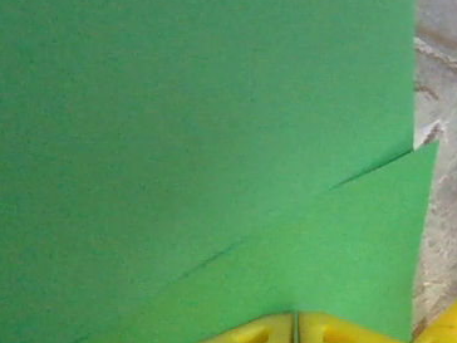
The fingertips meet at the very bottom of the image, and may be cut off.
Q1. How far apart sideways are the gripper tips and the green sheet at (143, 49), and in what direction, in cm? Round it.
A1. 2 cm to the left.

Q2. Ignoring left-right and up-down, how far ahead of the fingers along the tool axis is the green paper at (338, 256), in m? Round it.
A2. Around 0.01 m.

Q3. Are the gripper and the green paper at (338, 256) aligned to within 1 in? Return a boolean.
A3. True

